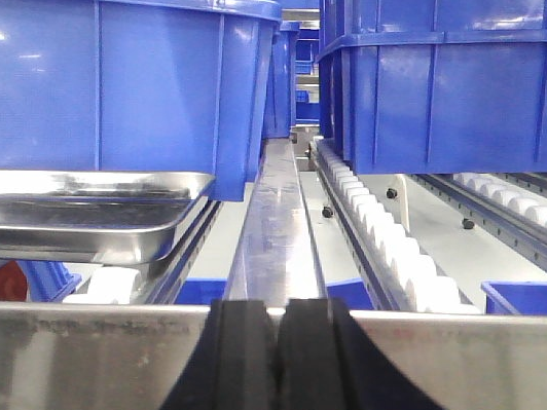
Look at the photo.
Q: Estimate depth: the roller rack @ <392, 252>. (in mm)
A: 373
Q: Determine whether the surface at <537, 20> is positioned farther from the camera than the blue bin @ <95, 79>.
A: Yes.
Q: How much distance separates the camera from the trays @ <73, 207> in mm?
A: 394
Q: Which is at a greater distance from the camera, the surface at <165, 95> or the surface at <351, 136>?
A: surface at <351, 136>
